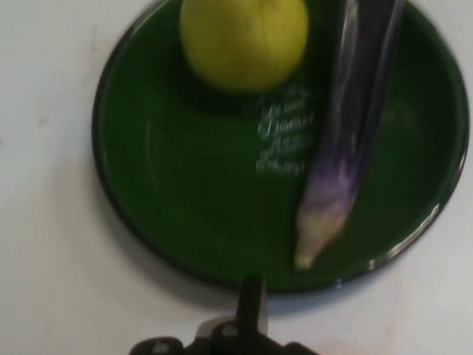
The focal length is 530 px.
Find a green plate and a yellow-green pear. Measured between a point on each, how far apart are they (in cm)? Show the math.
Green plate: pixel (176, 184), depth ≈ 33.0 cm
Yellow-green pear: pixel (243, 31), depth ≈ 30.4 cm
Gap in the image plane ≈ 9.7 cm
Depth gap = 33.0 - 30.4 = 2.6 cm
Straight-line distance = √(gap in the image plane² + depth gap²) = √(9.7² + 2.6²) = 10.0 cm
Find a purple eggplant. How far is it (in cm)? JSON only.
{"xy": [352, 133], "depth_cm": 31.2}
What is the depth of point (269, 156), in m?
0.338
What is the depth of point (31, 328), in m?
0.301
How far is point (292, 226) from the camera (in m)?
0.318
